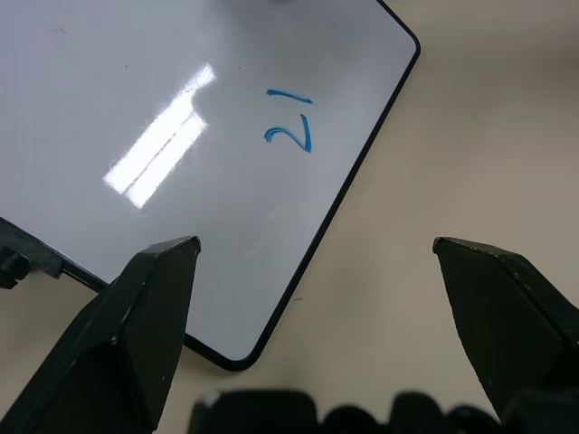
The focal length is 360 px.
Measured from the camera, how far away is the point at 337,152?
0.214m

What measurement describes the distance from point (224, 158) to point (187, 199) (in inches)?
1.14

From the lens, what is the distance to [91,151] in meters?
0.153

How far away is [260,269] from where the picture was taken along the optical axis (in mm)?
178

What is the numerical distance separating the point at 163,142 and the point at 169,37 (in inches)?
2.25

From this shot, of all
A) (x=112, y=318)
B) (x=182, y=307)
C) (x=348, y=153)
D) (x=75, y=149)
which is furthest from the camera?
(x=348, y=153)

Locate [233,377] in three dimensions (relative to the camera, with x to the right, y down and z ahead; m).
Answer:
(-0.027, 0.077, 0.172)

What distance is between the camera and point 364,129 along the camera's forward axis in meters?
0.227

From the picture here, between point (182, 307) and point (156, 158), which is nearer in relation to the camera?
point (182, 307)

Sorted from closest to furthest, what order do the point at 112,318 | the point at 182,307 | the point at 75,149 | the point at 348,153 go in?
1. the point at 112,318
2. the point at 182,307
3. the point at 75,149
4. the point at 348,153

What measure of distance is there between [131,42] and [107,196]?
0.078 metres

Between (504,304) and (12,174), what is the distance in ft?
0.560

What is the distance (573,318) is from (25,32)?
209mm

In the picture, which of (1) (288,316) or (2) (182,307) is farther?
(1) (288,316)

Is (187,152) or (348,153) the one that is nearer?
(187,152)

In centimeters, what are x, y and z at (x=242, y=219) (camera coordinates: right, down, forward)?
(-2.3, 0.0, 17.9)

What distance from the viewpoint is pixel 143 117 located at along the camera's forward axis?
0.166m

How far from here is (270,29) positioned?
208 mm

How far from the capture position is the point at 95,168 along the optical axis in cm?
15.3

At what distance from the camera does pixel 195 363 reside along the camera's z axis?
0.568 feet

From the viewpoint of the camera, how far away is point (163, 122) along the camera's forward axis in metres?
0.170

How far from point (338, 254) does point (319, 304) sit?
0.100 ft

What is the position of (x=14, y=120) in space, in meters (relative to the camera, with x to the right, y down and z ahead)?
(-0.112, -0.040, 0.142)
